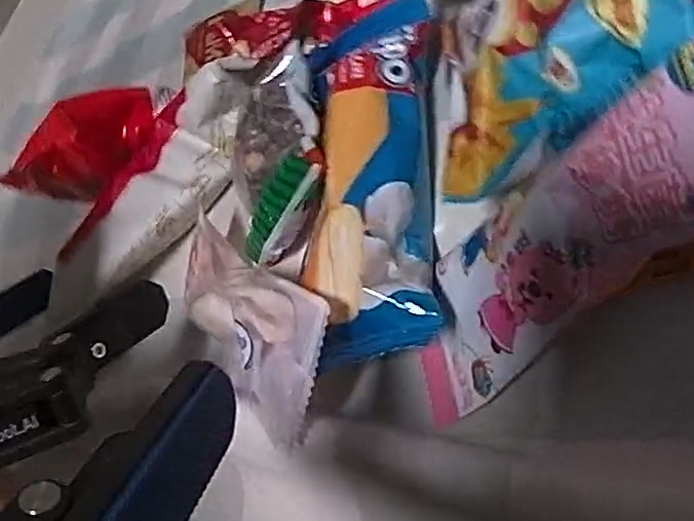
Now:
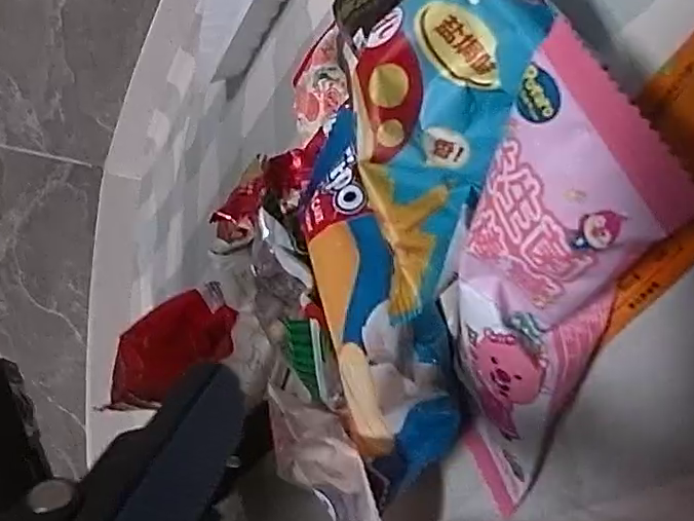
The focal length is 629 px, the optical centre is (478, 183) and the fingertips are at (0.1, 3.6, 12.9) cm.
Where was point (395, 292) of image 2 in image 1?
[448, 174]
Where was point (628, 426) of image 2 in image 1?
[609, 378]
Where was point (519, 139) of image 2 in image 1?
[663, 96]
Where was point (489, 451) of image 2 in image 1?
[445, 359]
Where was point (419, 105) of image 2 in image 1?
[555, 23]
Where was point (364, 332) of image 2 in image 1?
[370, 201]
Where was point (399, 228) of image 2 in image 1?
[493, 119]
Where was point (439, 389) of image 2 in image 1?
[425, 285]
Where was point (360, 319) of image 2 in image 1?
[369, 187]
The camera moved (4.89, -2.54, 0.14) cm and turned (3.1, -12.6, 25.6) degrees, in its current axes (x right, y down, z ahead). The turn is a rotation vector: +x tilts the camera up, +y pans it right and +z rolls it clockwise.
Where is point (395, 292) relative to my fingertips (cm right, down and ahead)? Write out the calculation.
Same point in image 1: (448, 174)
Lens distortion: small
With the camera's turn undone = (448, 174) rotated by (-3.1, 12.6, -25.6) degrees = (589, 190)
Shift in x = 589 - 395 = 194 px
Pixels from centre = 589 - 478 = 111 px
Depth = (focal length · move right - pixels from centre · move ahead) / shift = (629 · 4.89 - 111 · 0.14) / 194 = (3075.81 - 15.54) / 194 = 3060.27 / 194 = 15.8 cm
Right of the camera = (x - centre x) · depth / focal length = (395 - 478) · 15.8 / 629 = -2.1 cm
Down from the camera = (y - centre y) · depth / focal length = (292 - 183) · 15.8 / 629 = 2.7 cm
Offset = (right, down, depth) - fingertips = (-2.1, 2.7, 15.8) - (0.1, 3.6, 12.9) = (-2.2, -0.9, 2.9) cm
Is that point where the fingertips would close? no
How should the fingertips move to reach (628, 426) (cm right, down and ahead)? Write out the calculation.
Same point in image 1: (609, 378)
Lens distortion: noticeable, but triangulation still works here
With the camera's turn undone = (609, 378) rotated by (-3.1, 12.6, -25.6) degrees = (852, 317)
Shift in x = 852 - 628 = 224 px
Pixels from centre = 852 - 478 = 374 px
Depth = (focal length · move right - pixels from centre · move ahead) / shift = (629 · 4.89 - 374 · 0.14) / 224 = (3075.81 - 52.36) / 224 = 3023.45 / 224 = 13.5 cm
Right of the camera ≈ 3.5 cm
Down from the camera ≈ 5.6 cm
Offset = (right, down, depth) - fingertips = (3.5, 5.6, 13.5) - (0.1, 3.6, 12.9) = (3.4, 2.0, 0.6) cm
Is that point where the fingertips would close? no
